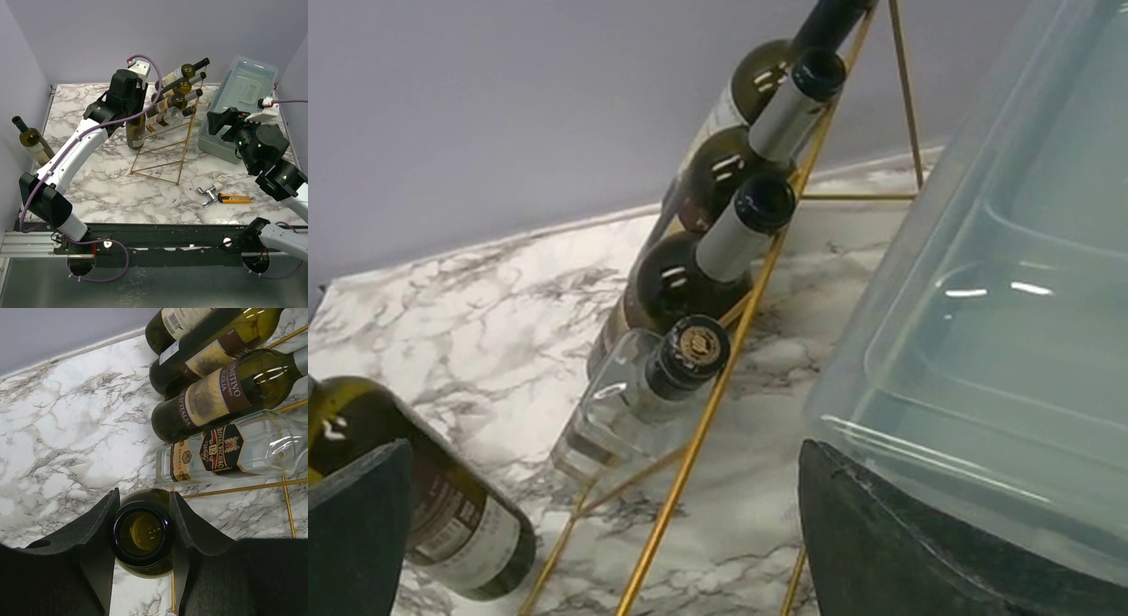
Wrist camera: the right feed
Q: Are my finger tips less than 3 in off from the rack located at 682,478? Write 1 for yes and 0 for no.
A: 0
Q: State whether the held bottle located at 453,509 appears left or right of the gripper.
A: left
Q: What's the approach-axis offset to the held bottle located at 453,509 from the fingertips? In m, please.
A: 0.148
